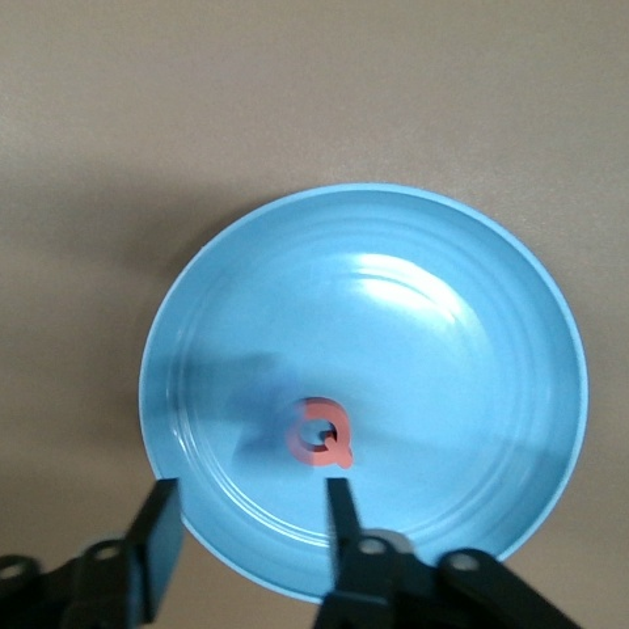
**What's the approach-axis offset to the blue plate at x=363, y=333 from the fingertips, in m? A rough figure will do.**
0.08 metres

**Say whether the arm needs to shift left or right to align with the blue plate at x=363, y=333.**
right

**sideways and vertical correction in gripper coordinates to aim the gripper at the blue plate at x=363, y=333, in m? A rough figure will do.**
right 0.05 metres and up 0.04 metres

